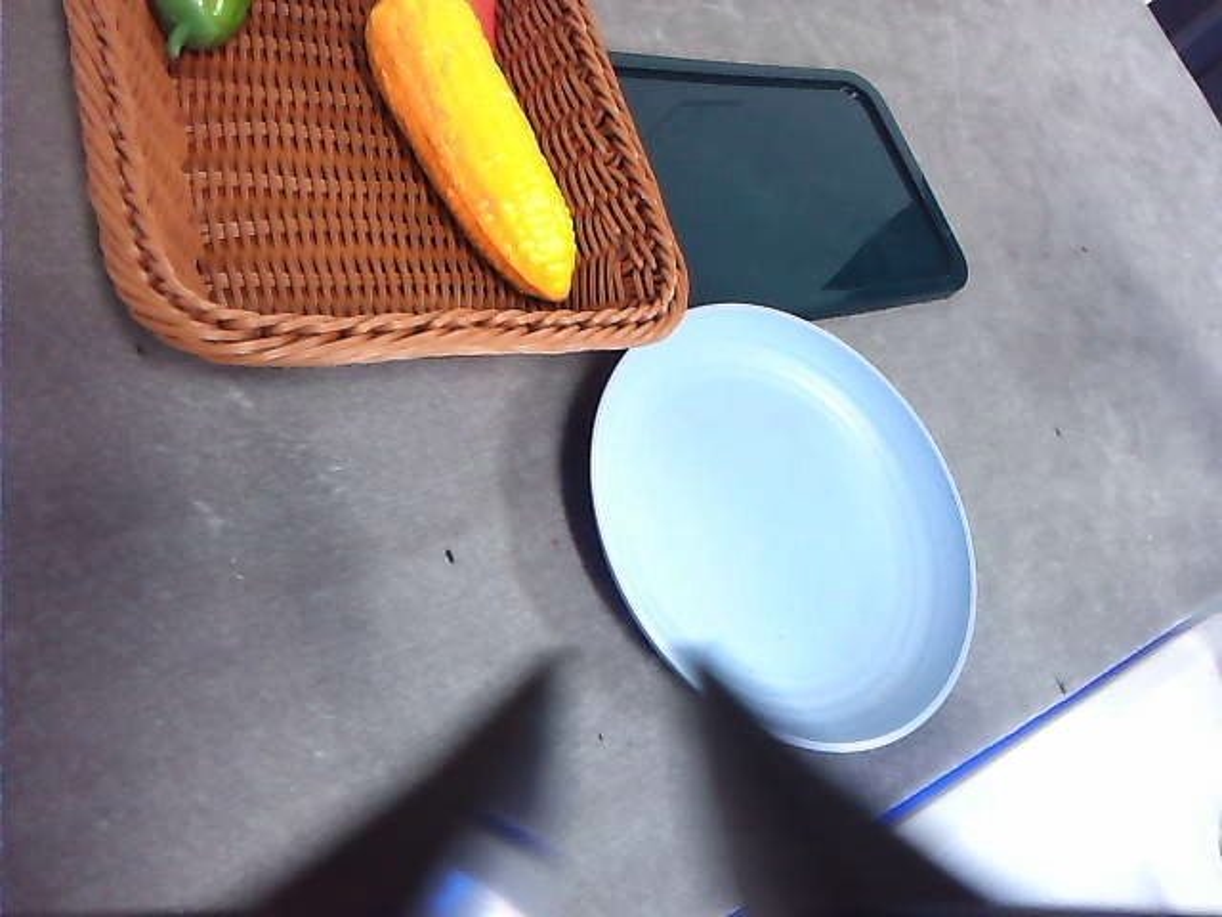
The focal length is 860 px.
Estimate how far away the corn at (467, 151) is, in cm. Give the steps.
Physical size ~ 4.4 cm
Edges: (426, 172), (527, 122)
Size in pixels = sqrt((527 - 426)**2 + (172 - 122)**2) = 113 px
Depth = focal length * physical size / size in pixels = 860 * 4.4 / 113 = 33.5 cm
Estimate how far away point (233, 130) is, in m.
0.332
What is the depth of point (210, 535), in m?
0.283
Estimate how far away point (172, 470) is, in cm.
28.5
